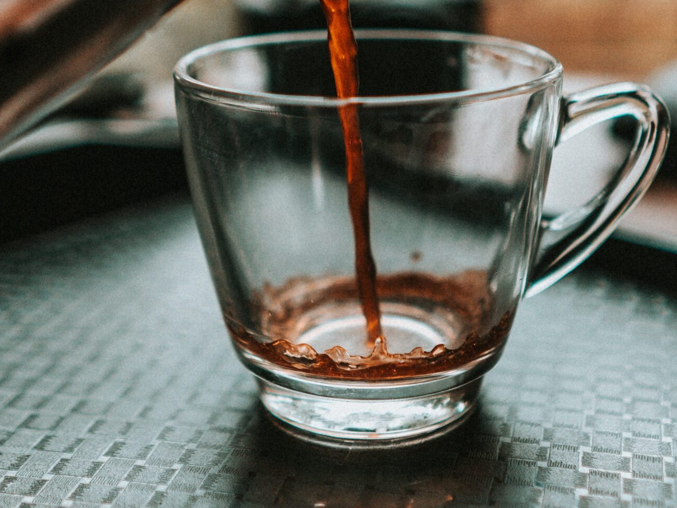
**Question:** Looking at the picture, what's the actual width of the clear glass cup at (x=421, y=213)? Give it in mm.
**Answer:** Around 82 millimetres, I'd say.

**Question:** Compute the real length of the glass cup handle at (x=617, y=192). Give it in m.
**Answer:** I'd put the glass cup handle at (x=617, y=192) at 0.051 metres.

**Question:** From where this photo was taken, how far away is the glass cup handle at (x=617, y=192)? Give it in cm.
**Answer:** It's about 31.0 centimetres away.

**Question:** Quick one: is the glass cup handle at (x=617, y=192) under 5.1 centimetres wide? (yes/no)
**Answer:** Yes

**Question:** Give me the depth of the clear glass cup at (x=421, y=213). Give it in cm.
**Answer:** Close to 31.0 centimetres.

